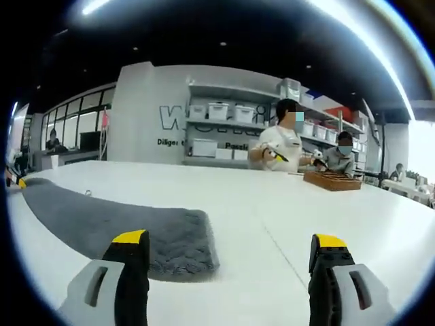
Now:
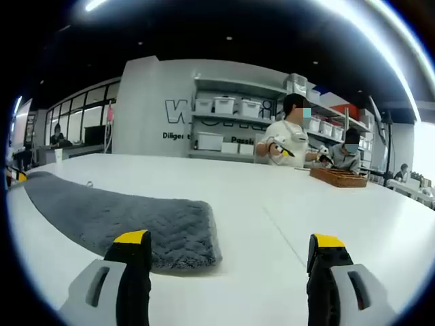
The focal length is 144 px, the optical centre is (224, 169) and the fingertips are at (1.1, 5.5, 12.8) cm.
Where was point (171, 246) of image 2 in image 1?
[171, 254]
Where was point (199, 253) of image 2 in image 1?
[198, 260]
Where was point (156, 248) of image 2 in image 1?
[157, 257]
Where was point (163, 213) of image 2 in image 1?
[161, 222]
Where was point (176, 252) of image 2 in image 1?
[176, 259]
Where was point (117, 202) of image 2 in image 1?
[116, 212]
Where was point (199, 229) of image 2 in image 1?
[197, 238]
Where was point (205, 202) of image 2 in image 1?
[202, 211]
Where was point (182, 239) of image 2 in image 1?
[181, 247]
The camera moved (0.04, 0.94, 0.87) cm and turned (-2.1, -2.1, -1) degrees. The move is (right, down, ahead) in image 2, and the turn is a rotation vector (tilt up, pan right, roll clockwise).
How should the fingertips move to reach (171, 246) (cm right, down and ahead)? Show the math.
Match in image 1: (171, 254)
Lens distortion: too large to triangulate
Depth by eye ≈ 14.1 cm
Right of the camera ≈ -6.2 cm
Down from the camera ≈ 9.0 cm
Offset = (right, down, depth) - fingertips = (-6.2, 9.0, 14.1) - (1.1, 5.5, 12.8) = (-7.3, 3.5, 1.3) cm
Would closing now pinch that exact spot? no
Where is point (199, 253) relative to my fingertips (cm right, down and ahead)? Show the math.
Match in image 1: (198, 260)
Lens distortion: too large to triangulate
Depth by eye ≈ 13.6 cm
Right of the camera ≈ -2.8 cm
Down from the camera ≈ 9.2 cm
Offset = (right, down, depth) - fingertips = (-2.8, 9.2, 13.6) - (1.1, 5.5, 12.8) = (-3.9, 3.7, 0.8) cm
Would closing now pinch that exact spot? no
